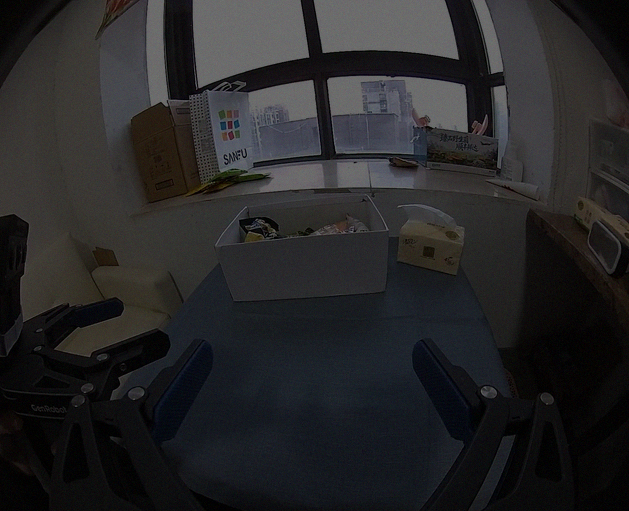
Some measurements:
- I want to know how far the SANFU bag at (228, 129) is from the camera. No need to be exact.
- 859 millimeters
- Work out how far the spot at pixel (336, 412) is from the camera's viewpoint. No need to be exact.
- 249 millimeters
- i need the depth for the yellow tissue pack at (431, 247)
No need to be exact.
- 430 millimeters
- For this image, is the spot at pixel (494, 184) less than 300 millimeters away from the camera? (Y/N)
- N
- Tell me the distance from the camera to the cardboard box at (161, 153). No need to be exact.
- 721 millimeters
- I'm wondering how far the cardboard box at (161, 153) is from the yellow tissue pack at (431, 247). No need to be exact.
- 952 millimeters
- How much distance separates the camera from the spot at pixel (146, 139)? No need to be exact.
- 682 millimeters
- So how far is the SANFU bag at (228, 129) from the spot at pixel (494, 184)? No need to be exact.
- 1035 millimeters
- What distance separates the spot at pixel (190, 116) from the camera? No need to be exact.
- 719 millimeters
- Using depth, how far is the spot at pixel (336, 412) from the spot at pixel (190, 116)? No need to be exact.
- 1035 millimeters
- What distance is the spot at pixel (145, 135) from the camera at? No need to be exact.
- 670 millimeters
